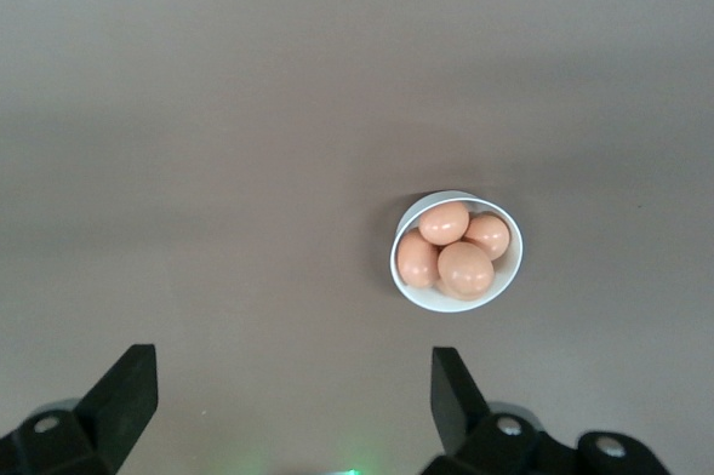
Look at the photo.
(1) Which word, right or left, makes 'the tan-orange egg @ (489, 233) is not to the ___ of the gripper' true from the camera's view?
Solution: left
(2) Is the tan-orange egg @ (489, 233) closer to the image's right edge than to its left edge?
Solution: yes
